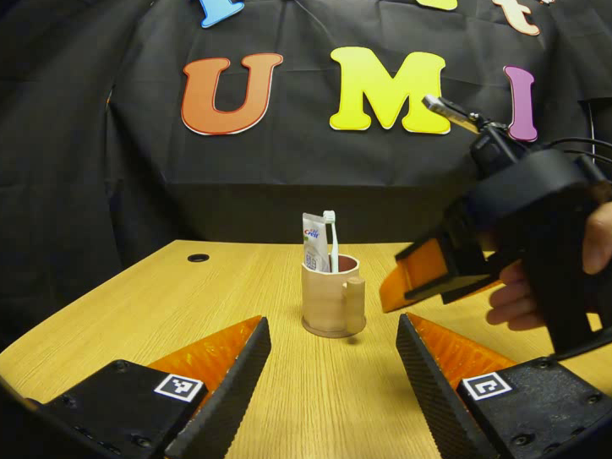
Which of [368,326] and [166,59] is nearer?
[368,326]

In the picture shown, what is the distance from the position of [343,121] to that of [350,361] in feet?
2.053

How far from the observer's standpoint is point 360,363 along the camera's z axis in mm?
270

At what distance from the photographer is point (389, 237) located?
73.3cm

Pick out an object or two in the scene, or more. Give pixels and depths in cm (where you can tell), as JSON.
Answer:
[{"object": "desktop", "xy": [138, 297], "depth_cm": 40.0}, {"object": "cup", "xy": [332, 300], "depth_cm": 31.8}, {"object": "toothbrush", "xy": [330, 238]}]

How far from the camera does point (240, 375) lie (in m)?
0.101

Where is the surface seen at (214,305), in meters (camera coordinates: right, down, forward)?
(-0.150, 0.140, 0.406)

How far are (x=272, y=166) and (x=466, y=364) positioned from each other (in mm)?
652

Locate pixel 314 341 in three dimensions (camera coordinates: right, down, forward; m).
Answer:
(0.008, 0.164, 0.323)

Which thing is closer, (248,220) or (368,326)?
(368,326)

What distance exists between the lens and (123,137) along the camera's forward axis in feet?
1.976

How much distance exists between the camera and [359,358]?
28.0 centimetres

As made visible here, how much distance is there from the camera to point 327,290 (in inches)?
12.42

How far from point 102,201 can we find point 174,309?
0.470 meters

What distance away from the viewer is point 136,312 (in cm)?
35.4

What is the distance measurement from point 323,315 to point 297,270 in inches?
9.37

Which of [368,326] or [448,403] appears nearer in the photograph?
[448,403]

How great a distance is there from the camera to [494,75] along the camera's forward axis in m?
0.573
